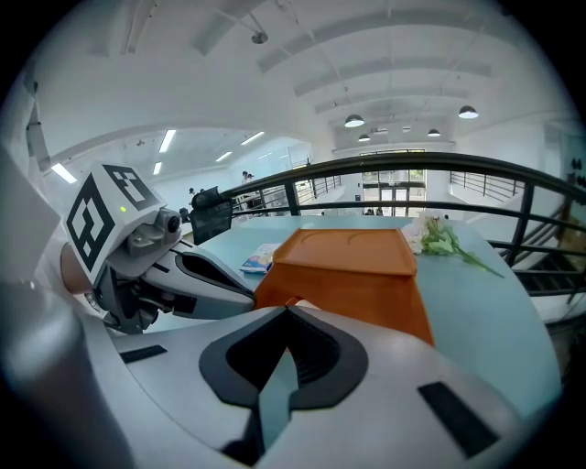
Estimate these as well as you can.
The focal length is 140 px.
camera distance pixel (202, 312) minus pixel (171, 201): -3.1m
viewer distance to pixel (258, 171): 4.3m
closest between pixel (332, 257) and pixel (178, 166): Pixel (332, 257)
